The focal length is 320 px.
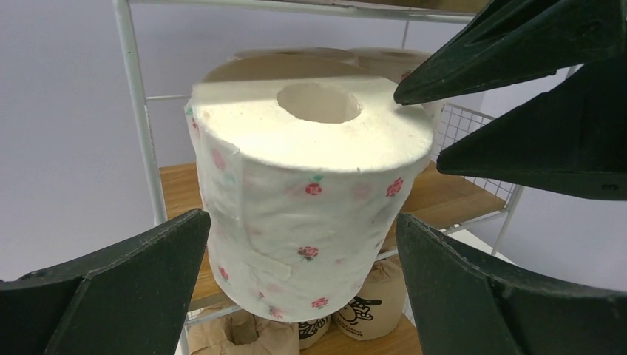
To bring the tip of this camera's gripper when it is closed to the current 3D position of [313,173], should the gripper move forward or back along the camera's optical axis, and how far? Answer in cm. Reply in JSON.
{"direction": "back", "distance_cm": 4.3}

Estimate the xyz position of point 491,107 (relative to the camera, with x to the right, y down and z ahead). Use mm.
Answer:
(357, -147, 631)

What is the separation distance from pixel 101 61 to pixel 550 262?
76.5 centimetres

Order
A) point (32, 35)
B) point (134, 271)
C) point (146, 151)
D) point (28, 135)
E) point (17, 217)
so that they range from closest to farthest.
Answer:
1. point (134, 271)
2. point (146, 151)
3. point (32, 35)
4. point (28, 135)
5. point (17, 217)

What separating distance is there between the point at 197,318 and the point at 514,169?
0.19 m

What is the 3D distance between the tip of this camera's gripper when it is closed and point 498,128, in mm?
111

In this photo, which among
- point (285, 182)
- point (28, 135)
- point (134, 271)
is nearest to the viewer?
point (134, 271)

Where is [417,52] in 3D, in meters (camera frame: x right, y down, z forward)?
(0.112, -0.137, 0.337)

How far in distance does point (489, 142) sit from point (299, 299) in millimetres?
124

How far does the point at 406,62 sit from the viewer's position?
288 mm

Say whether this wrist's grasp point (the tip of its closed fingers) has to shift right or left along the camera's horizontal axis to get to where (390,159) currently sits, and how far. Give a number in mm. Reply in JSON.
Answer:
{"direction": "right", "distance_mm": 34}

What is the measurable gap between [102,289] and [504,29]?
0.518 ft

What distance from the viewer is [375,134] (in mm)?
131

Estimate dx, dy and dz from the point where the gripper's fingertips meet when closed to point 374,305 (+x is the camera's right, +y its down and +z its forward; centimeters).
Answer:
(8.3, 13.5, 24.4)

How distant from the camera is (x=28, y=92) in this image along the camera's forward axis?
314 millimetres

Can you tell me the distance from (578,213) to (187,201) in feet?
2.03

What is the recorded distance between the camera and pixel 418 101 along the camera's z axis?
144mm

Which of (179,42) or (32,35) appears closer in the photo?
(32,35)

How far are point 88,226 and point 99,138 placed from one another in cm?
11.9

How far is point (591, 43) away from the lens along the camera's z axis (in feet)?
0.31

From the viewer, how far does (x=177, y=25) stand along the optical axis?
35.3cm

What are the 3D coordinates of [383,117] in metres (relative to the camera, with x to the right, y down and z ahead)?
(0.032, -0.029, 0.144)

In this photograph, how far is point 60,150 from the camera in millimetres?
349

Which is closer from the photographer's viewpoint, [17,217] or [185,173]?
[185,173]

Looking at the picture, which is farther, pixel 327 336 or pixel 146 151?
pixel 327 336

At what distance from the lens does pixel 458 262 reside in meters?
0.09

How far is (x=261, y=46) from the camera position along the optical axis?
40.4cm
